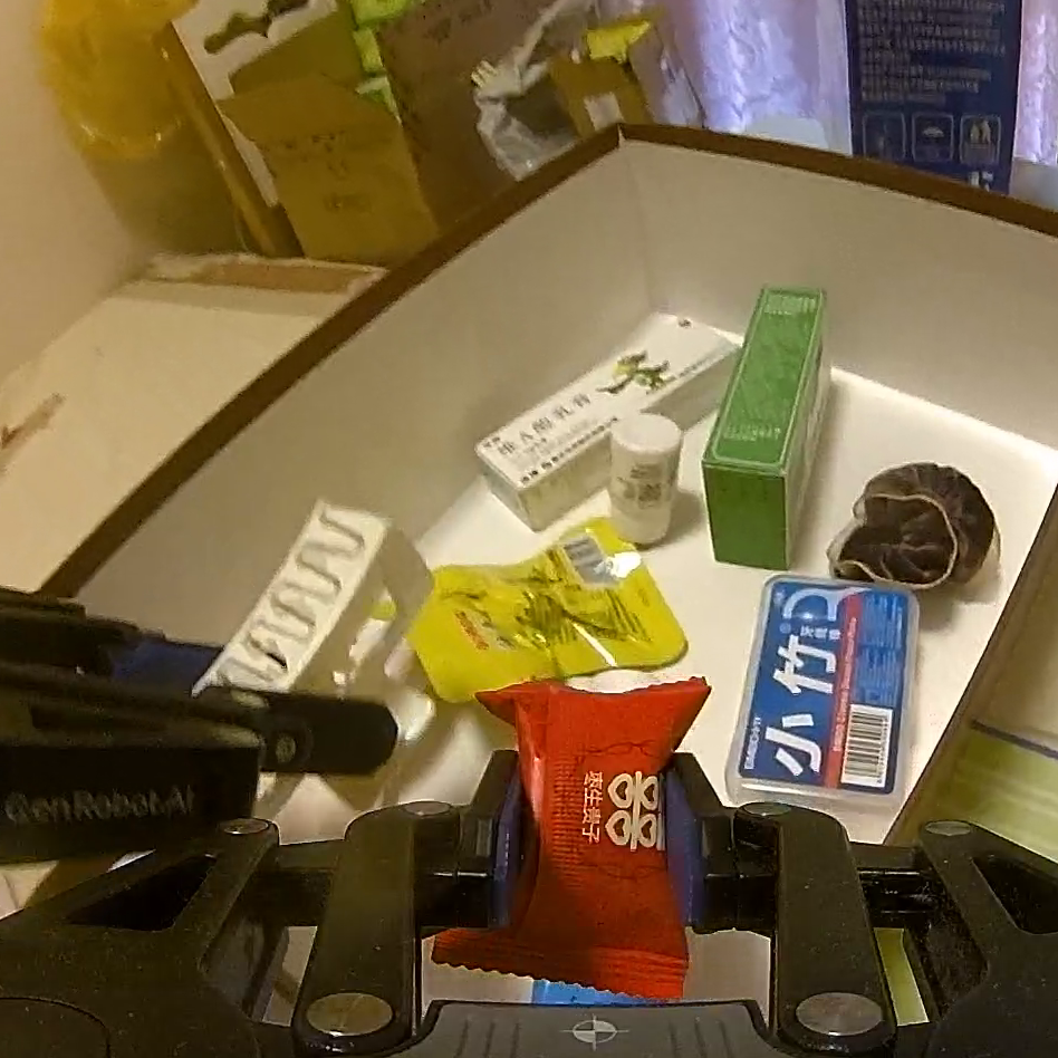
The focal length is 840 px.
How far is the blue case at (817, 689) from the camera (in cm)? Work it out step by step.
Physical size ≈ 5.3 cm
Edges: (748, 680), (910, 701)
Apparent size = √((910 − 748)² + (701 − 680)²) = 163 px
Distance from the camera = focal length × physical size ÷ apparent size = 840 × 5.3 ÷ 163 = 27.3 cm
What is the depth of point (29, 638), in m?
0.172
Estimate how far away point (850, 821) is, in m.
0.239
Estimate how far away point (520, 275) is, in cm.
35.2
